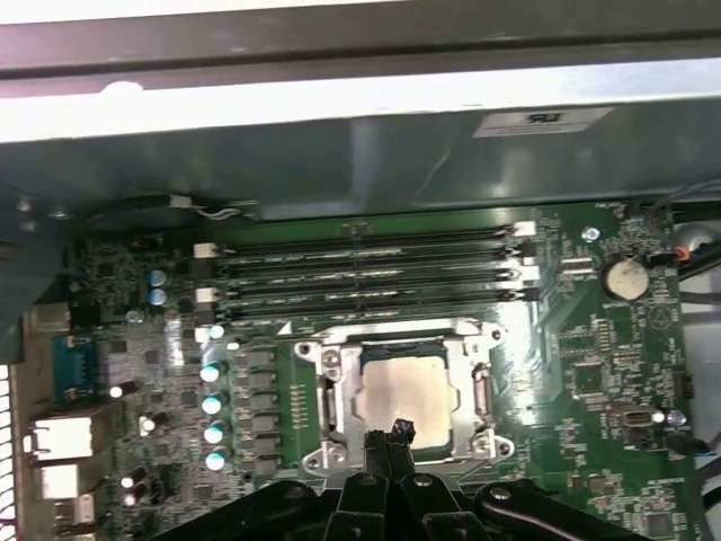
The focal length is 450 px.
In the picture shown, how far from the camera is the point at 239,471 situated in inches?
8.59

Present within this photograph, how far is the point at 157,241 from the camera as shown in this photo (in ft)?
0.727

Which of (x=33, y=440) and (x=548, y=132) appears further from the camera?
(x=33, y=440)

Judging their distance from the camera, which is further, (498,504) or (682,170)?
(682,170)

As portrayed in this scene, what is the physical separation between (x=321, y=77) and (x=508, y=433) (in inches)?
7.96

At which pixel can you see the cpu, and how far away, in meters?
(408, 389), 0.213 meters

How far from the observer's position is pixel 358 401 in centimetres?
21.3

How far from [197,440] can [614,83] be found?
0.220 metres

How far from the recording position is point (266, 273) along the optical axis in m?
0.220

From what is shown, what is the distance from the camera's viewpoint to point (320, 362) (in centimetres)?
21.7

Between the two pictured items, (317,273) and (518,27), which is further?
(317,273)

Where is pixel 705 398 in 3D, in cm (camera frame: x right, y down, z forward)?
(18.7, 6.6, 23.8)

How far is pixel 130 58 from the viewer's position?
0.071 meters

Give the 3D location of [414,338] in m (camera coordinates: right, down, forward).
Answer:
(0.027, 0.030, 0.220)

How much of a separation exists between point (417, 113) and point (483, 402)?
0.573 feet

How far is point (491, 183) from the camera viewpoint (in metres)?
0.180

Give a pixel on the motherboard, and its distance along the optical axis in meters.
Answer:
(597, 351), 0.224 meters

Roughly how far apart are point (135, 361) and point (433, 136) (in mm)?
182

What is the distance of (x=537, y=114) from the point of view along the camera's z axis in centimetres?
10.9
